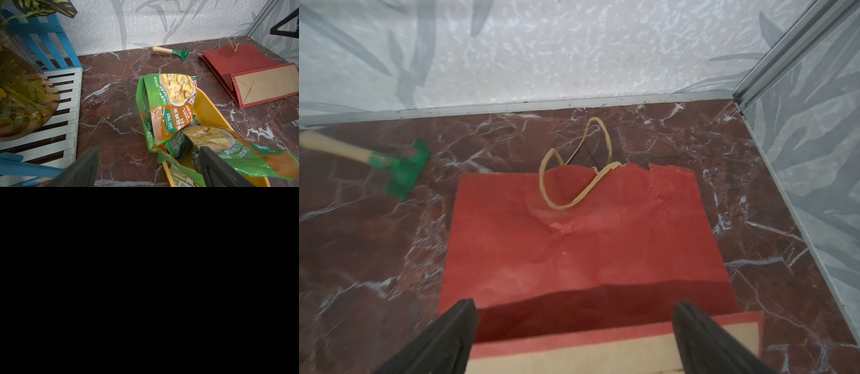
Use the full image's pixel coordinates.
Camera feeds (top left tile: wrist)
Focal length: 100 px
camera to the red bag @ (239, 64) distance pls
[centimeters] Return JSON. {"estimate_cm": 43.4}
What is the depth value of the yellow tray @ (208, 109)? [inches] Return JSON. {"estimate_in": 10.2}
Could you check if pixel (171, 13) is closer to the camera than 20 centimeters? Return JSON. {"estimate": false}
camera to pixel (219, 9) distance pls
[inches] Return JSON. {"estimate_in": 20.3}
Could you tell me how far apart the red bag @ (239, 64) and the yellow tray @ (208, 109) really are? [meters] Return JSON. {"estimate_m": 0.324}
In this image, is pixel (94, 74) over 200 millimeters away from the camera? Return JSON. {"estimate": true}
